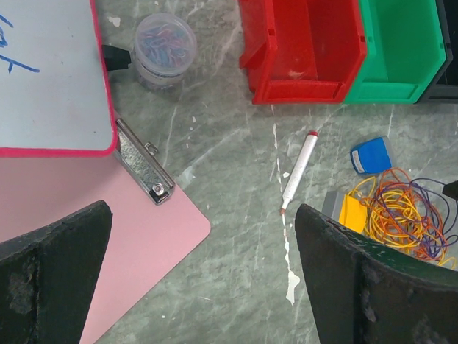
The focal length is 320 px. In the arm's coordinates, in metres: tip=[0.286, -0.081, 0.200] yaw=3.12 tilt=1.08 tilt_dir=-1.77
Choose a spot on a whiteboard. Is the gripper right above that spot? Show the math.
Whiteboard: pixel (6, 89)
Going straight down, the gripper lands at: (148, 213)
Error right in the image ≈ -0.110 m
Error up in the image ≈ 0.075 m
Image right, in the arm's axes = (cos(yaw), sin(yaw)) = (cos(3.12), sin(3.12)) = (-1.000, 0.022)
Image up, in the arm's axes = (-sin(yaw), cos(yaw)) = (-0.022, -1.000)
Move = error right * image right + error up * image up = -0.110 * (-1.000, 0.022) + 0.075 * (-0.022, -1.000) = (0.108, -0.077) m
New position = tip + move = (0.286, -0.081) + (0.108, -0.077) = (0.394, -0.158) m
Length of the move = sqrt(0.108^2 + (-0.077)^2) = 0.133 m
Lined up (within 0.02 m)? 0.133 >= 0.02, so no
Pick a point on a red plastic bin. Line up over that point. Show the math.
Red plastic bin: pixel (305, 52)
Going straight down, the gripper lands at: (148, 213)
Error right in the image ≈ 0.191 m
Error up in the image ≈ 0.213 m
Image right, in the arm's axes = (cos(yaw), sin(yaw)) = (cos(3.12), sin(3.12)) = (-1.000, 0.022)
Image up, in the arm's axes = (-sin(yaw), cos(yaw)) = (-0.022, -1.000)
Move = error right * image right + error up * image up = 0.191 * (-1.000, 0.022) + 0.213 * (-0.022, -1.000) = (-0.196, -0.209) m
New position = tip + move = (0.286, -0.081) + (-0.196, -0.209) = (0.090, -0.290) m
Length of the move = sqrt((-0.196)^2 + (-0.209)^2) = 0.287 m
Lined up already (within 0.02 m)? 0.287 >= 0.02, so no
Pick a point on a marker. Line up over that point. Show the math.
Marker: pixel (312, 138)
Going straight down, the gripper lands at: (148, 213)
Error right in the image ≈ 0.193 m
Error up in the image ≈ 0.097 m
Image right, in the arm's axes = (cos(yaw), sin(yaw)) = (cos(3.12), sin(3.12)) = (-1.000, 0.022)
Image up, in the arm's axes = (-sin(yaw), cos(yaw)) = (-0.022, -1.000)
Move = error right * image right + error up * image up = 0.193 * (-1.000, 0.022) + 0.097 * (-0.022, -1.000) = (-0.195, -0.093) m
New position = tip + move = (0.286, -0.081) + (-0.195, -0.093) = (0.091, -0.174) m
Length of the move = sqrt((-0.195)^2 + (-0.093)^2) = 0.216 m
Lined up already (within 0.02 m)? 0.216 >= 0.02, so no
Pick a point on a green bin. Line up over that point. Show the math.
Green bin: pixel (404, 60)
Going straight down, the gripper lands at: (148, 213)
Error right in the image ≈ 0.328 m
Error up in the image ≈ 0.214 m
Image right, in the arm's axes = (cos(yaw), sin(yaw)) = (cos(3.12), sin(3.12)) = (-1.000, 0.022)
Image up, in the arm's axes = (-sin(yaw), cos(yaw)) = (-0.022, -1.000)
Move = error right * image right + error up * image up = 0.328 * (-1.000, 0.022) + 0.214 * (-0.022, -1.000) = (-0.333, -0.207) m
New position = tip + move = (0.286, -0.081) + (-0.333, -0.207) = (-0.047, -0.288) m
Length of the move = sqrt((-0.333)^2 + (-0.207)^2) = 0.392 m
Lined up already (within 0.02 m)? 0.392 >= 0.02, so no
